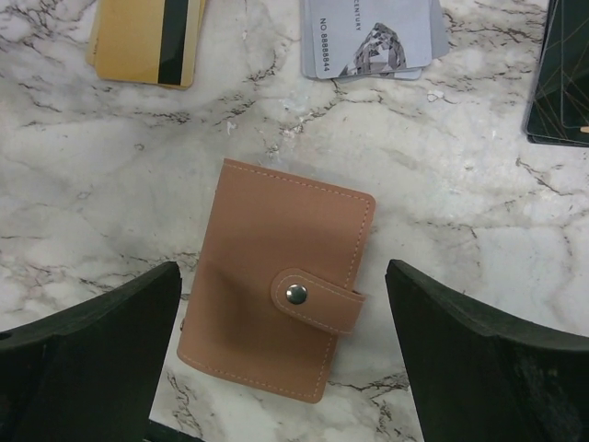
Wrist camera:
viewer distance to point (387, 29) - 0.167m
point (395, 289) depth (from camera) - 0.136m
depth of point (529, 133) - 0.165m
